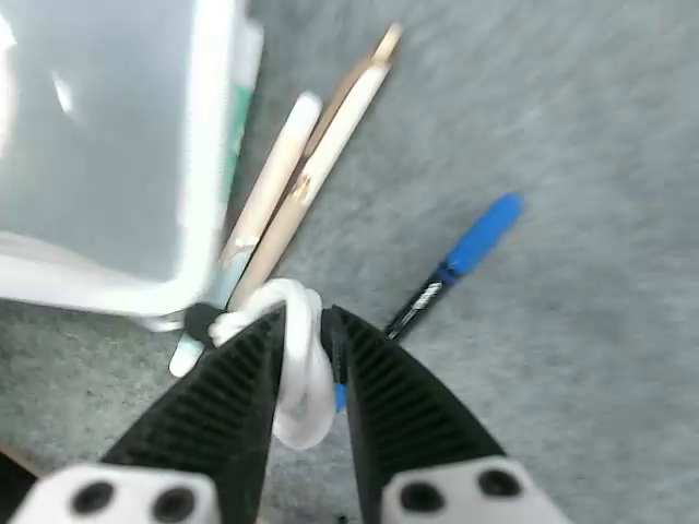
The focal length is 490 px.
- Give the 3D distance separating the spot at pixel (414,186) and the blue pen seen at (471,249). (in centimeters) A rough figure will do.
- About 4 cm
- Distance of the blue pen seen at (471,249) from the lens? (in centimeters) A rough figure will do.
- About 22 cm
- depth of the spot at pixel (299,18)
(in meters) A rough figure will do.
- About 0.19 m
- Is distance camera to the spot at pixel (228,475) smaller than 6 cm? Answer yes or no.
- No
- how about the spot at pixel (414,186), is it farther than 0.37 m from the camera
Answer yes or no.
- No
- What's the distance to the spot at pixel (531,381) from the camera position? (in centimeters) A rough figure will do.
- About 25 cm
